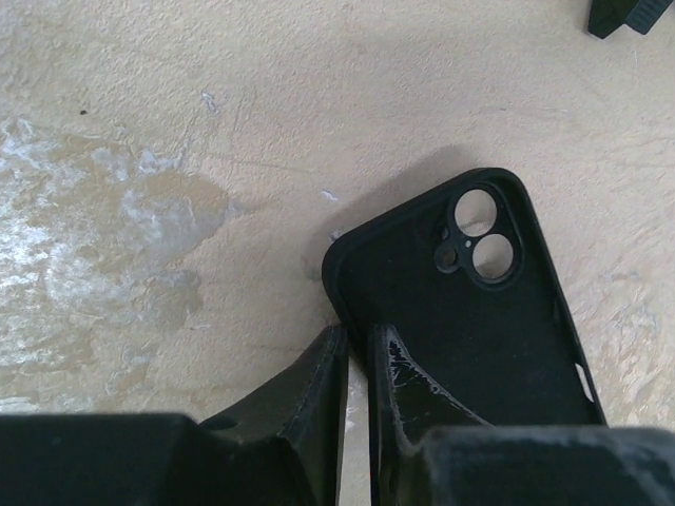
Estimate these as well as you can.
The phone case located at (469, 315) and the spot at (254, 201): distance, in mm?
86 millimeters
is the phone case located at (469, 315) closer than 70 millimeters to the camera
no
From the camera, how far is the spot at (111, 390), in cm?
13.4 centimeters
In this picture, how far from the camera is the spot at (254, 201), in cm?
14.0 centimeters
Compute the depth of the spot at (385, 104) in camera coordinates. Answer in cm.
14.9 centimeters
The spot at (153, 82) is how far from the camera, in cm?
12.8 centimeters
